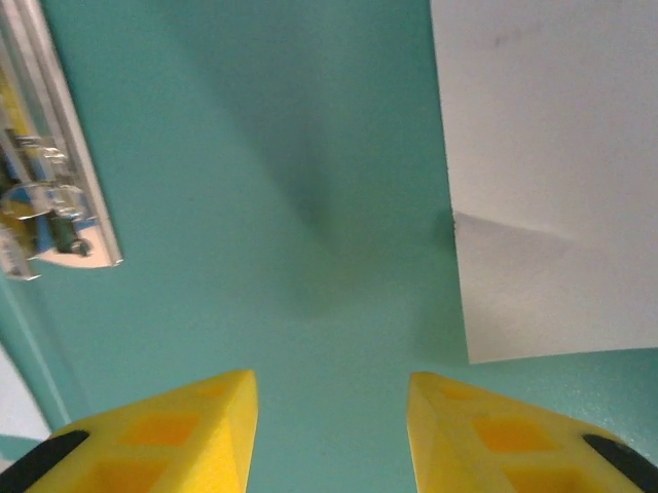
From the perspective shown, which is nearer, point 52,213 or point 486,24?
point 486,24

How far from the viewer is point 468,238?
88 mm

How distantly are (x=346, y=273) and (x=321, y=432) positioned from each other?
0.060 metres

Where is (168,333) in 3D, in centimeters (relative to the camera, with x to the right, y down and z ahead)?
(-4.9, 2.7, 12.3)

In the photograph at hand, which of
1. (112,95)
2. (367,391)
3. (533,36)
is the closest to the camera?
(533,36)

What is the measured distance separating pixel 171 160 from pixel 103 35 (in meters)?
0.029

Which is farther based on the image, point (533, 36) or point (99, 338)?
point (99, 338)

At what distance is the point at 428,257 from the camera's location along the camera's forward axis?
9.2cm

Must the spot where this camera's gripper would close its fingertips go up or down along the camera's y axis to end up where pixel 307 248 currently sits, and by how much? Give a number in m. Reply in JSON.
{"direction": "up", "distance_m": 0.033}

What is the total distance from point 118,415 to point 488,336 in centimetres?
8.0

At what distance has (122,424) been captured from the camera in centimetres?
6.6

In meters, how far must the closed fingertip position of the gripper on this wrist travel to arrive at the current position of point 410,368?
0.025

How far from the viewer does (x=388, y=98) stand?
3.09 inches

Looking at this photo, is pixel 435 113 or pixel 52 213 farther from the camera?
pixel 52 213

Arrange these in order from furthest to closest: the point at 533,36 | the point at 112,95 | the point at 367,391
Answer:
1. the point at 367,391
2. the point at 112,95
3. the point at 533,36

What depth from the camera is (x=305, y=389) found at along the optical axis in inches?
4.74

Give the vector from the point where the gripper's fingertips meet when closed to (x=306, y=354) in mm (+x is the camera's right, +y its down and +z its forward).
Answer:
(-7, -3, 20)

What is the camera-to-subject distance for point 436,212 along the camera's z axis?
87mm

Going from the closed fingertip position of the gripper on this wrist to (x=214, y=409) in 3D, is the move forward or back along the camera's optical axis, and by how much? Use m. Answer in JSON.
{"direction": "back", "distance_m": 0.023}

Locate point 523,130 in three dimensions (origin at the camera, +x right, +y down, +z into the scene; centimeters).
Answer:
(3.7, -2.2, 7.5)

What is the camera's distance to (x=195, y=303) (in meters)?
0.115

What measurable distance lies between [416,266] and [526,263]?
0.023 m

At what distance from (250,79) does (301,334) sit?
65 mm

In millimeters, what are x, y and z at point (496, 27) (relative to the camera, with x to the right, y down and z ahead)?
(29, -38, 69)

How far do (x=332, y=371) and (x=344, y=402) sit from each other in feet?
0.039

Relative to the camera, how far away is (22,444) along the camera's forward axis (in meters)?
0.180

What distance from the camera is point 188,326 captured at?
0.120 metres
